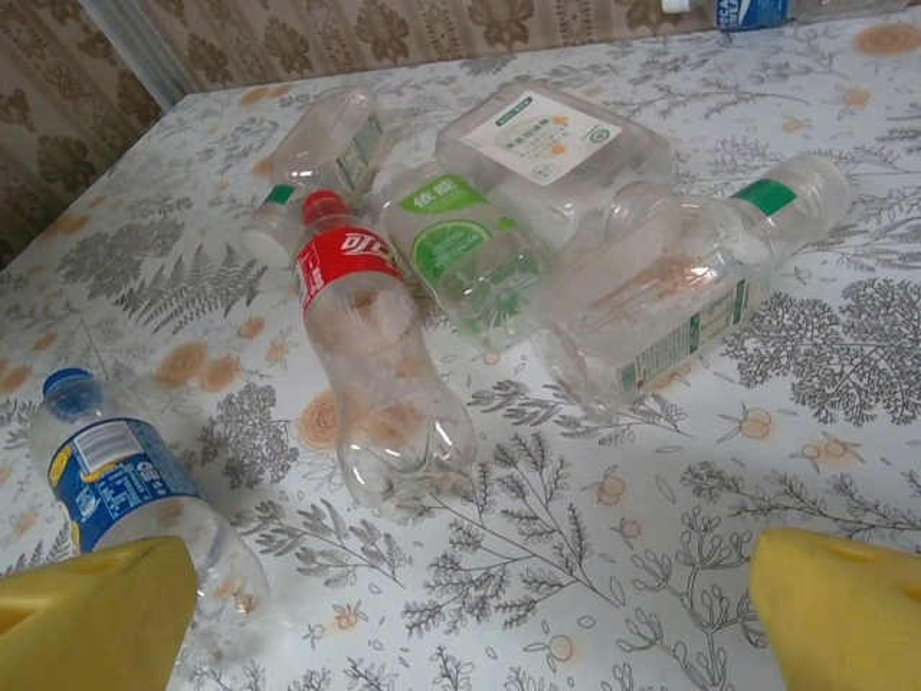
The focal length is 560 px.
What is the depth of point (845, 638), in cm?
7.2
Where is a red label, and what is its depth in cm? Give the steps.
Position in the image: (340, 252)
Endpoints: (298, 275), (387, 247)
Span in the image = √((387 − 298)² + (275 − 247)²) = 93 px
Physical span ≈ 5.3 cm
Depth = focal length × physical span ÷ span in the image = 560 × 5.3 ÷ 93 = 31.9 cm
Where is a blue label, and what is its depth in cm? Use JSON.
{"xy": [117, 467], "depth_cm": 27.0}
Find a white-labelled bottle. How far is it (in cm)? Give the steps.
Position in the image: (654, 298)
Endpoints: (548, 371), (836, 167)
Span in the image = √((836 − 548)² + (371 − 167)²) = 353 px
Physical span ≈ 16.5 cm
Depth = focal length × physical span ÷ span in the image = 560 × 16.5 ÷ 353 = 26.2 cm
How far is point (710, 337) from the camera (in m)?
0.256
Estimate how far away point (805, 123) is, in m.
0.347
